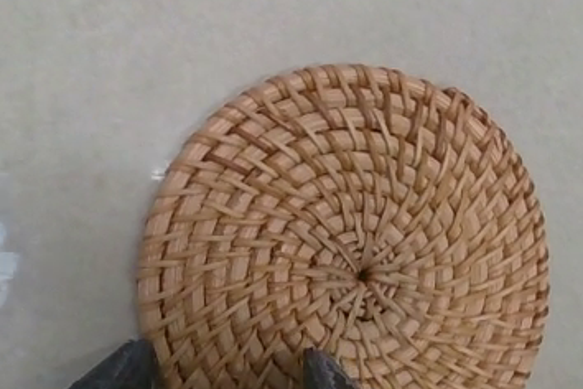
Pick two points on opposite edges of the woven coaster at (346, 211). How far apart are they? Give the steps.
Real size ≈ 10.6 cm
Opposite edges: (140, 317), (542, 225)
Size in pixels = √((542 - 140)² + (317 - 225)²) = 412 px
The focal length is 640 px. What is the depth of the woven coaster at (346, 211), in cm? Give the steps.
Distance from the camera = focal length × real size / size in pixels = 640 × 10.6 / 412 = 16.5 cm
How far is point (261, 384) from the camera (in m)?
0.15
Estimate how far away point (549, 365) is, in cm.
17.6
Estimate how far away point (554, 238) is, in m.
0.17
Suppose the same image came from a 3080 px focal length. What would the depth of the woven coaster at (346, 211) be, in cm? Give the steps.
Distance from the camera = focal length × real size / size in pixels = 3080 × 10.6 / 412 = 79.2 cm
